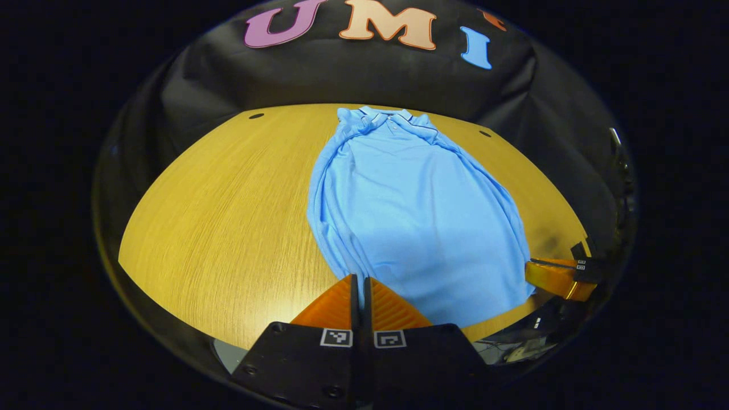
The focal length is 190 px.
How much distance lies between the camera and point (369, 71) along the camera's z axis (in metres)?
0.453

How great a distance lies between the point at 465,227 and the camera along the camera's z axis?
0.200 meters

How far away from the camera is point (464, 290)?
0.470ft

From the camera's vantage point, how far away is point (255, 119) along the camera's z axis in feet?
1.411

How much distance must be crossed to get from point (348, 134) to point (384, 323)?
1.121 ft

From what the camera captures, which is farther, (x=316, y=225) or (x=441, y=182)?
(x=441, y=182)

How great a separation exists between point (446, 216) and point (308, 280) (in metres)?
0.176

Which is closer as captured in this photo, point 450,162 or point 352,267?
point 352,267

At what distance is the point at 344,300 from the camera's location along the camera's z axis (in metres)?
0.101

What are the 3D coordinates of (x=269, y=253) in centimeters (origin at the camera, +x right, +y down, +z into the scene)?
(-9.5, 5.2, 15.9)

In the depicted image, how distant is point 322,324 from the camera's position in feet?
0.247

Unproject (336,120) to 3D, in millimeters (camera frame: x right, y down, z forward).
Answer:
(-72, -258, 419)

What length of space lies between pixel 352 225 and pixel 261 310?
0.135 m

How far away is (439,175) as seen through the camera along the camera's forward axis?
0.268 metres

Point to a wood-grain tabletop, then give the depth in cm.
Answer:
(216, 216), 17.6 cm

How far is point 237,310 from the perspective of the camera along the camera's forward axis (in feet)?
0.359

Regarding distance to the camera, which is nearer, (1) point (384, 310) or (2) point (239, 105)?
(1) point (384, 310)

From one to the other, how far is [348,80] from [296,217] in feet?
1.931

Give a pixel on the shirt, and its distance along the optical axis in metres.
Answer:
[410,216], 0.205 metres
